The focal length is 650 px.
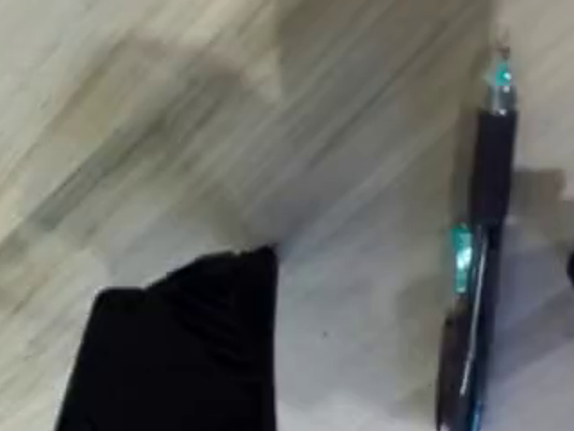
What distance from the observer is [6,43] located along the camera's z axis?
174 mm

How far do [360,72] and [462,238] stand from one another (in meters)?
0.061

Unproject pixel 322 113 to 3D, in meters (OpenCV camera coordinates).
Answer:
(0.010, -0.029, 0.187)

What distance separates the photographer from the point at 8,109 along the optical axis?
0.182m

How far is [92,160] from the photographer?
7.46 inches

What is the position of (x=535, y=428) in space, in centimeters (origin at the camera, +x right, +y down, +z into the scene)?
(9.3, 7.9, 24.5)

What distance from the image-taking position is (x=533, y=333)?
22.5 centimetres

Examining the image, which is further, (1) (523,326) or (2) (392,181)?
(1) (523,326)

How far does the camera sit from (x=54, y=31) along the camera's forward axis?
0.173m

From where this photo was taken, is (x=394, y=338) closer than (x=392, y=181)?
No

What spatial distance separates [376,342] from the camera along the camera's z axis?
0.224 metres

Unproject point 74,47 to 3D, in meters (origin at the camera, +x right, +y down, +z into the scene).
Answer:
(-0.058, -0.046, 0.175)

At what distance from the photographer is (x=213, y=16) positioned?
0.570 feet

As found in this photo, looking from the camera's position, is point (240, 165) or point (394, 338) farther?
point (394, 338)

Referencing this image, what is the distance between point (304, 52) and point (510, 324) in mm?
117

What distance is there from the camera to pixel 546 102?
7.45 inches

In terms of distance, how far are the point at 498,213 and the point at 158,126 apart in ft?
0.339

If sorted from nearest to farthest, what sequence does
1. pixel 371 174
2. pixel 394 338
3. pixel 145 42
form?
pixel 145 42, pixel 371 174, pixel 394 338

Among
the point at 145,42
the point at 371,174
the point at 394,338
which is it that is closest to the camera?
the point at 145,42

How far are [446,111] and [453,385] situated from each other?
94 mm

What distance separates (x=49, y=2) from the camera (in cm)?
17.0

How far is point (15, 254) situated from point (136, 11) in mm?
86

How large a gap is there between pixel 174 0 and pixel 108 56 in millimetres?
24
